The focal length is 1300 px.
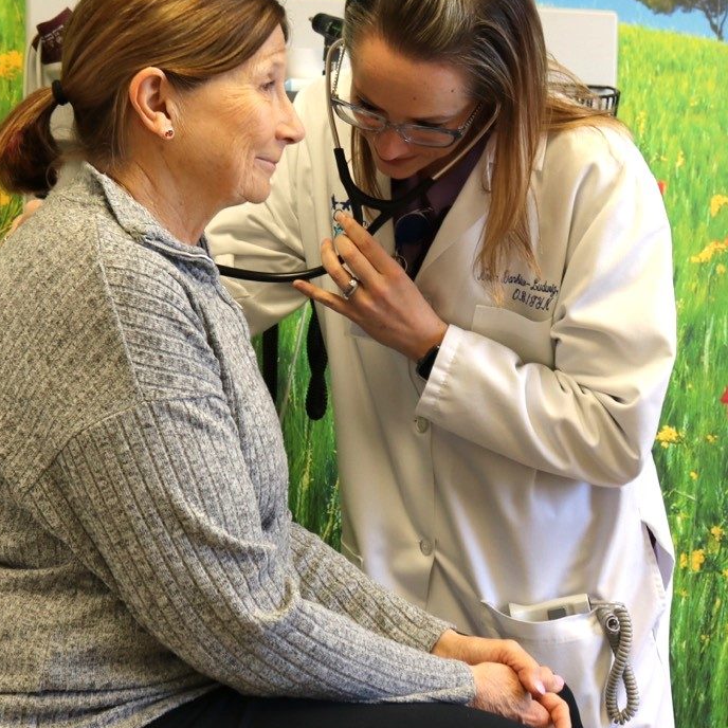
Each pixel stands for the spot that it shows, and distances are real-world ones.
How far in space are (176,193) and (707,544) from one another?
1350 mm

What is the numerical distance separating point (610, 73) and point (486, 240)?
64 cm

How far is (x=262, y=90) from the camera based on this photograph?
53.0 inches

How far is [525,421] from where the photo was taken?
1.53 m

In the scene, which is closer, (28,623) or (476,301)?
(28,623)

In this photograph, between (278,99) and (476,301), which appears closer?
(278,99)

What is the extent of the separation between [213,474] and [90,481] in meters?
0.11

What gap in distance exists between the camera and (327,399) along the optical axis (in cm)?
192

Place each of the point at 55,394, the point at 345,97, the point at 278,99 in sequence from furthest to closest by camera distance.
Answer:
1. the point at 345,97
2. the point at 278,99
3. the point at 55,394

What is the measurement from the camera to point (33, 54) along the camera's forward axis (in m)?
1.76

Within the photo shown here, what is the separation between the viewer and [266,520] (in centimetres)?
130

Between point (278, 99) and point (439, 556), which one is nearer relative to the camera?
point (278, 99)

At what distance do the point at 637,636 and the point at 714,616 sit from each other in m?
0.72

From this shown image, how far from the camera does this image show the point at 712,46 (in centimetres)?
227

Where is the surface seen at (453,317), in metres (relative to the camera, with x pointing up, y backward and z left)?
(0.06, -1.65, -0.11)

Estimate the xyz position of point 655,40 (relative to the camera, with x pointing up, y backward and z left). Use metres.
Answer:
(0.54, -2.23, -0.49)

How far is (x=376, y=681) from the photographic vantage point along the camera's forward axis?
1.24m

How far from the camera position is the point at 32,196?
64.8 inches

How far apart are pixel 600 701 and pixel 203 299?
759 mm

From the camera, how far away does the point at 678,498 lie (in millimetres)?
2296

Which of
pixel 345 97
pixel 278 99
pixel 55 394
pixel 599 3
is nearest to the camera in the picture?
pixel 55 394

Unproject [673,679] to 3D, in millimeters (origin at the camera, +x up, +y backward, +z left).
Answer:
(-551, -2283, -539)

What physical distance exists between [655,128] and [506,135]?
0.78 metres
